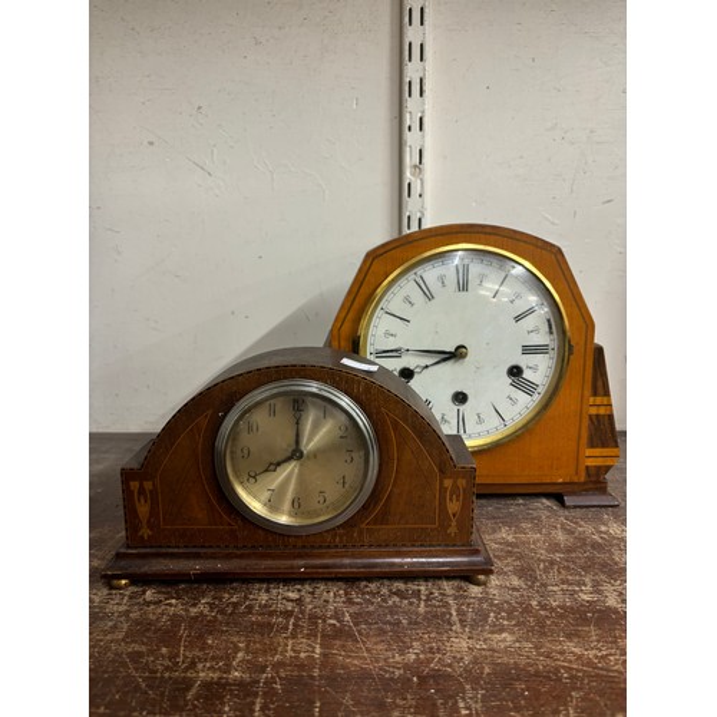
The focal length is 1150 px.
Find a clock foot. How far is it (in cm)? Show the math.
Location: (590, 499)
Endpoints: (561, 499), (618, 501)
Size in the image = √((618 − 561)² + (501 − 499)²) = 57 px
Physical size ≈ 4.8 cm
Distance = focal length × physical size ÷ size in the image = 1150 × 4.8 ÷ 57 = 96.8 cm
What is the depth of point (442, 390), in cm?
96.9
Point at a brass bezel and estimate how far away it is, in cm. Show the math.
Location: (526, 267)
Endpoints: (405, 263), (557, 395)
Size in the image = √((557 − 405)² + (395 − 263)²) = 201 px
Physical size ≈ 16.8 cm
Distance = focal length × physical size ÷ size in the image = 1150 × 16.8 ÷ 201 = 96.1 cm
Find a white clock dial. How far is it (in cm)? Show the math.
Location: (471, 340)
Endpoints: (389, 278), (549, 400)
Size in the image = √((549 − 389)² + (400 − 278)²) = 201 px
Physical size ≈ 16.8 cm
Distance = focal length × physical size ÷ size in the image = 1150 × 16.8 ÷ 201 = 96.1 cm
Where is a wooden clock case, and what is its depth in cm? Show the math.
Location: (350, 548)
Endpoints: (124, 499), (471, 485)
Size in the image = √((471 − 124)² + (499 − 485)²) = 347 px
Physical size ≈ 25.2 cm
Distance = focal length × physical size ÷ size in the image = 1150 × 25.2 ÷ 347 = 83.5 cm
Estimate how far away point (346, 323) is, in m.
0.960
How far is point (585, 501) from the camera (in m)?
0.971
